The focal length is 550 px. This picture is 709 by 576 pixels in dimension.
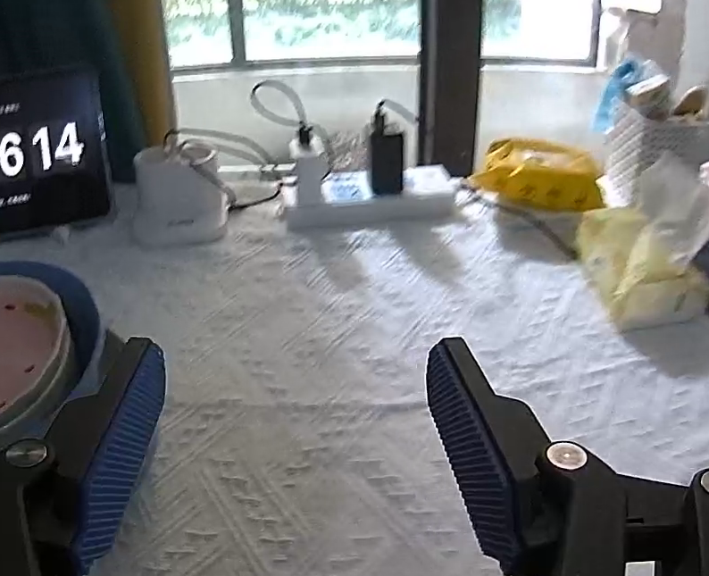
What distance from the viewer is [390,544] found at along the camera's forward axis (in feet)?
0.944

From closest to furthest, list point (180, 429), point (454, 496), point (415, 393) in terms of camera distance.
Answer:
1. point (454, 496)
2. point (180, 429)
3. point (415, 393)

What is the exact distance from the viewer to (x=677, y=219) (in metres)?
0.419

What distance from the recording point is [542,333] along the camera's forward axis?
1.404 ft

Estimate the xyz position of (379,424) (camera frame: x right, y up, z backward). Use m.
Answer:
(0.018, -0.091, -0.360)

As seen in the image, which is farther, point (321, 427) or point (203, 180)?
point (203, 180)

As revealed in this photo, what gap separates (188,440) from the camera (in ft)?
1.125

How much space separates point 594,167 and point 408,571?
45.2 cm

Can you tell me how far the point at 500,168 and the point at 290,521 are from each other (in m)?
0.396

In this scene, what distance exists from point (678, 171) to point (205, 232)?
1.522 ft

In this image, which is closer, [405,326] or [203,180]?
[405,326]

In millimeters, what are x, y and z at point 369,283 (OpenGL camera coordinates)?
(13, 4, -486)

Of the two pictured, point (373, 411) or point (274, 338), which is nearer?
point (373, 411)

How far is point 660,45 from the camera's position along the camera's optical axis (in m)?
1.893

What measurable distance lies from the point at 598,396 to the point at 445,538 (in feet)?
0.523

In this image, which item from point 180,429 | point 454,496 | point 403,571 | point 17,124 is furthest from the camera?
point 17,124

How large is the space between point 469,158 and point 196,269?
0.406 metres

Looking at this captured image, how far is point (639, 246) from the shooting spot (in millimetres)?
422

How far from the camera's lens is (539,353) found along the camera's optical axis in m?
0.409

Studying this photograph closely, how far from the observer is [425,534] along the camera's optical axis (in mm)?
293

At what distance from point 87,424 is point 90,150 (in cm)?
52.9

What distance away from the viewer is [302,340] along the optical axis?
16.81 inches

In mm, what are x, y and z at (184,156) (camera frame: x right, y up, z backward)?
(-176, 134, -539)
